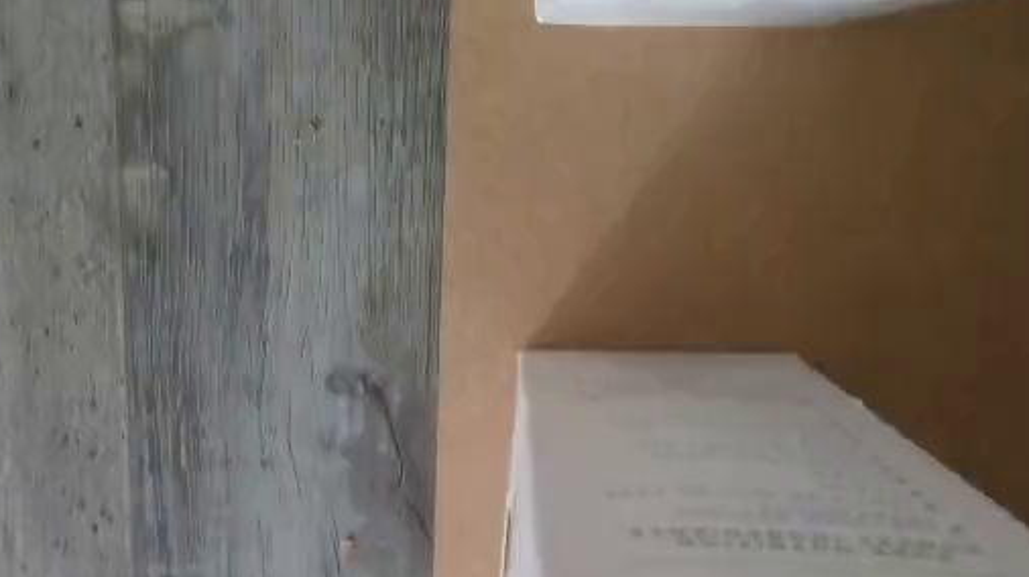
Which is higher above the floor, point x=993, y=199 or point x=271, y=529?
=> Point x=993, y=199
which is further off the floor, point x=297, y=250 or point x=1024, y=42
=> Point x=1024, y=42
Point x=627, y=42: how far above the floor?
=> 73 mm
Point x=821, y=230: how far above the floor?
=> 76 mm
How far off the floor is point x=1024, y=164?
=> 80 mm
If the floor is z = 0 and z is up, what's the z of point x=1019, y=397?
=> 81 mm
